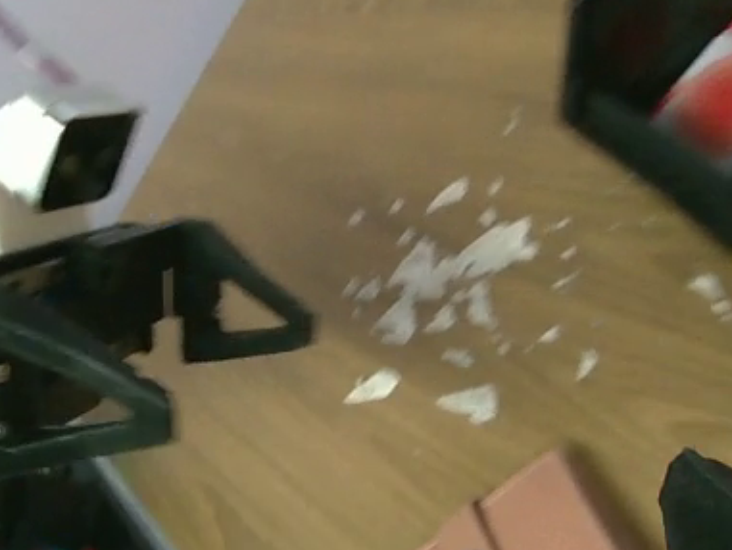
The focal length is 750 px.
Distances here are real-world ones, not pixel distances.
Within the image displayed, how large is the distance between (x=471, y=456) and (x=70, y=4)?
23.83 inches

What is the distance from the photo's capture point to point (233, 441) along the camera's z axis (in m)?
0.48

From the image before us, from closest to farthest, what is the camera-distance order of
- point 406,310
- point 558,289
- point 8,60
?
point 558,289 → point 406,310 → point 8,60

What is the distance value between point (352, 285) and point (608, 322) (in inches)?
6.67

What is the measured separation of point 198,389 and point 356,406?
15.6cm

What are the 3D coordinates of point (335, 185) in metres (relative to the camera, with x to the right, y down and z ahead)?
(-0.022, -0.062, 0.523)

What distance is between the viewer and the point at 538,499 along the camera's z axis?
0.31 metres

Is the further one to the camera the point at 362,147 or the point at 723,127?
the point at 362,147

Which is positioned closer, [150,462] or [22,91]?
[150,462]

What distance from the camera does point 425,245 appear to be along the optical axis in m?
0.44

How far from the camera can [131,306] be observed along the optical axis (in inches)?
12.70

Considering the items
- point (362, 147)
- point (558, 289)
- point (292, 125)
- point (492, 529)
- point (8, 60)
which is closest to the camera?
point (492, 529)

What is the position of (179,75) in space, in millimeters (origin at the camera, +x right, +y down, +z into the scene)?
(-203, -216, 798)

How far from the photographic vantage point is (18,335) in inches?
9.11

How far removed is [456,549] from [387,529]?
62 millimetres

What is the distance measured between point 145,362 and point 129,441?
1.231 feet

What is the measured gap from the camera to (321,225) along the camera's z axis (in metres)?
0.51

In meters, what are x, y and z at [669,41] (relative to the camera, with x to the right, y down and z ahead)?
(0.140, -0.108, 0.354)

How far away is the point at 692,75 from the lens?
1.172ft

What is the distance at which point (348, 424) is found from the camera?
1.376ft

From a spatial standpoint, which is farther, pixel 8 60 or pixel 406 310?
pixel 8 60

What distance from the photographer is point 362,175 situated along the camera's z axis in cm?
50.7

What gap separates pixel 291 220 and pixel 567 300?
23.9cm
